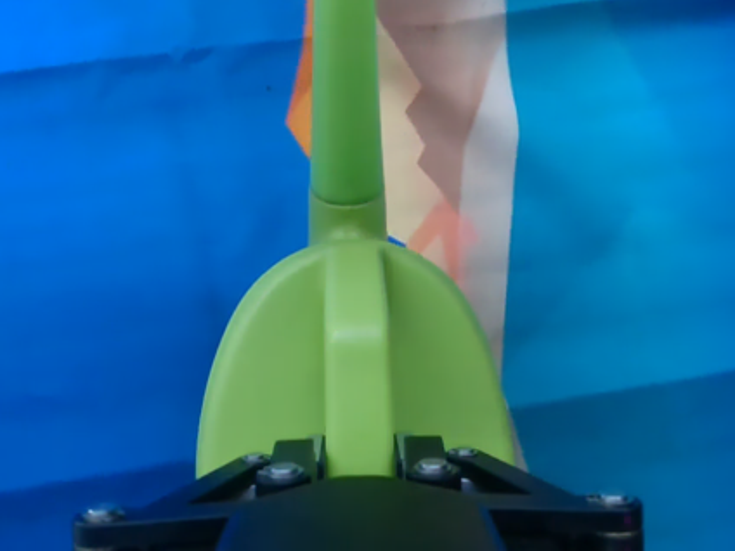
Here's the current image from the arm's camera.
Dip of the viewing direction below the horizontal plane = 89°
